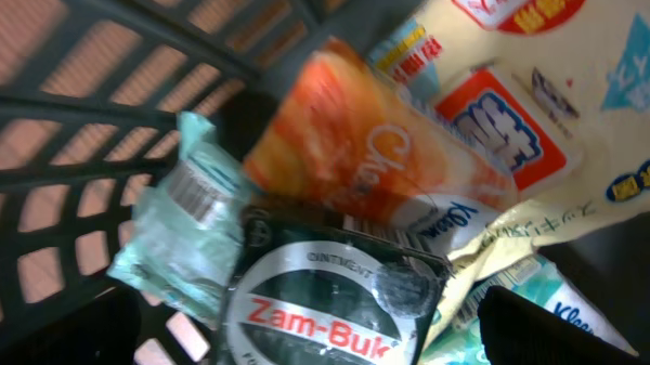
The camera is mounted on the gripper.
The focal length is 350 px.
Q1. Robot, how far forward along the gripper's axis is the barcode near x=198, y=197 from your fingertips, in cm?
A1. 4.9cm

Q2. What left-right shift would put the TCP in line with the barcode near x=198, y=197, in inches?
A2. left by 1.6in

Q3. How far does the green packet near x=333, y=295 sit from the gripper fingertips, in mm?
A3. 11mm

